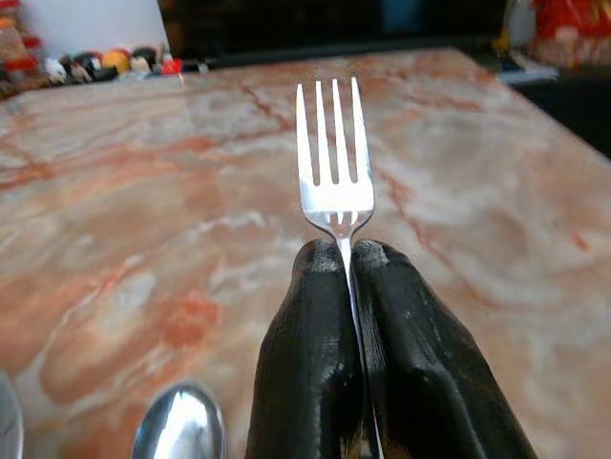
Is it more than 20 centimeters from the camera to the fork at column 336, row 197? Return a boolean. false
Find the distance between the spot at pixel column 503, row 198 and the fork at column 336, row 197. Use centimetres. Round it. 24 centimeters
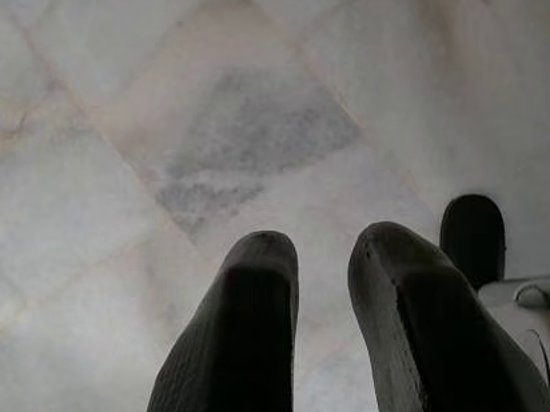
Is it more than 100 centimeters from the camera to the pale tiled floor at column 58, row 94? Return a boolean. false
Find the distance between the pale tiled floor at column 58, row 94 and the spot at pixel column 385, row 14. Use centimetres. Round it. 43 centimeters
